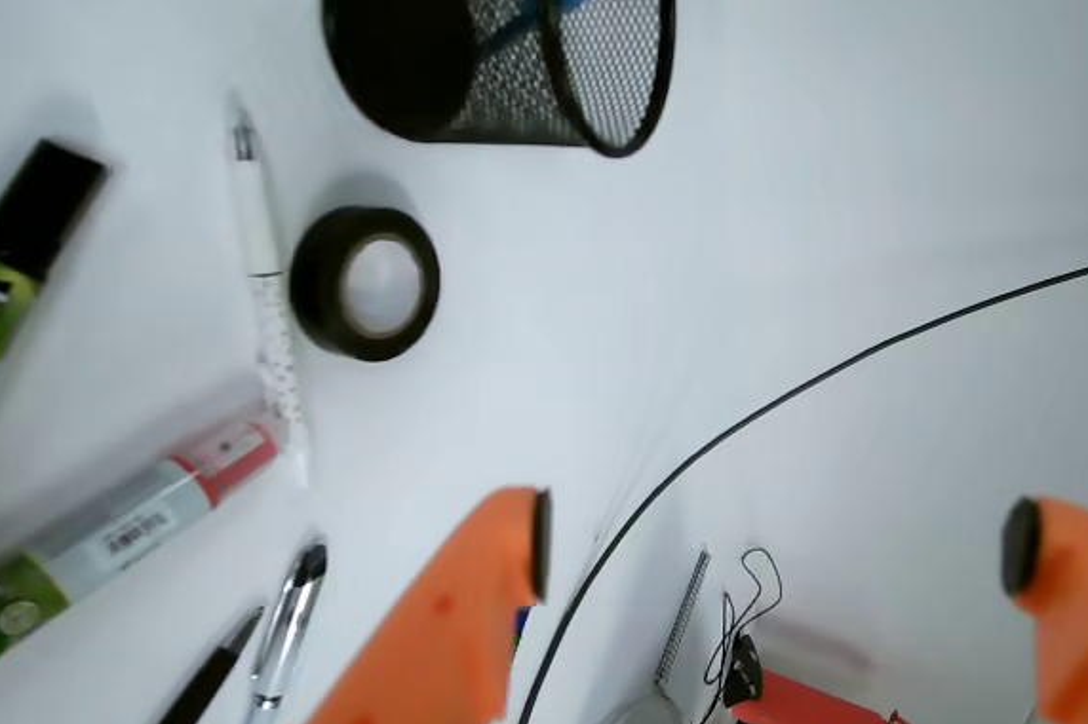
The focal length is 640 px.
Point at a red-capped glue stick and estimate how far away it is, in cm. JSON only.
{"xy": [132, 517], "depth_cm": 19.2}
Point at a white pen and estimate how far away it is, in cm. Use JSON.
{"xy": [267, 285], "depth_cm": 22.6}
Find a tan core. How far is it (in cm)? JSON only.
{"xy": [364, 282], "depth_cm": 25.4}
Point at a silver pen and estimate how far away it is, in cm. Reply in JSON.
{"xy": [280, 628], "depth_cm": 25.9}
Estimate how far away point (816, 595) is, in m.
0.965
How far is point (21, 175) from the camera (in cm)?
16.2
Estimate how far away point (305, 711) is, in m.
0.287
